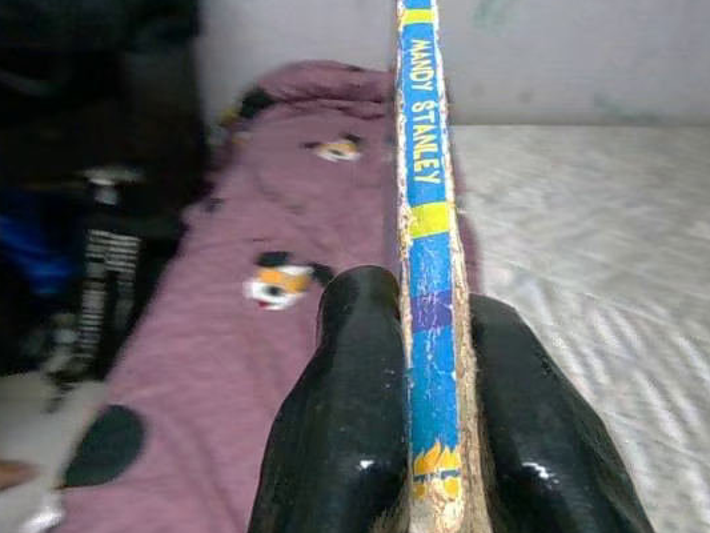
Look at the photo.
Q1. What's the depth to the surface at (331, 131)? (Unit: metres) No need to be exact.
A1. 1.20 m

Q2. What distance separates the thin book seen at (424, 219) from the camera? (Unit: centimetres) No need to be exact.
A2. 9 cm

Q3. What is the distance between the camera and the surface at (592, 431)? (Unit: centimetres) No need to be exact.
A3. 6 cm

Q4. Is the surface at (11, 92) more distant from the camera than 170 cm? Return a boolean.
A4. false

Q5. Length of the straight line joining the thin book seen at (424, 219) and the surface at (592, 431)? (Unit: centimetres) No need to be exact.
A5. 4 cm

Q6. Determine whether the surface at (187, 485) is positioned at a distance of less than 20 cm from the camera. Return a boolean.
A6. false

